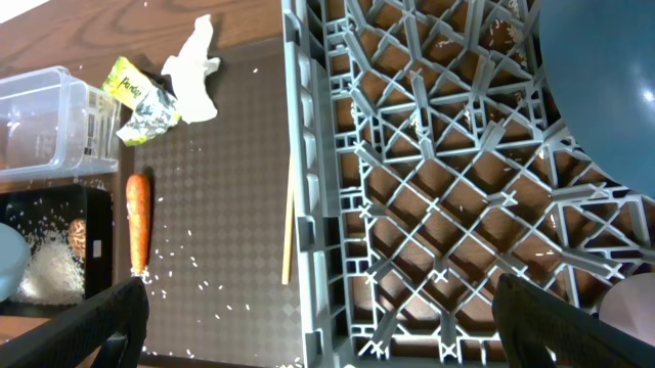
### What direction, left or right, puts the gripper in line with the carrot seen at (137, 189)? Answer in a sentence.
Measured against the claw, the carrot seen at (137, 189) lies left.

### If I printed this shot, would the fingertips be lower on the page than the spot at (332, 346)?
No.

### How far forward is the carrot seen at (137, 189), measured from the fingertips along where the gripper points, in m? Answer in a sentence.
The forward distance from the fingertips along the approach axis to the carrot seen at (137, 189) is 0.327m.

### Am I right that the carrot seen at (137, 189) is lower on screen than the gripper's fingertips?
No.

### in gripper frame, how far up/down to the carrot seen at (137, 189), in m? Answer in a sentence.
The gripper's vertical error to the carrot seen at (137, 189), expressed in its own frame, is 0.123m down.

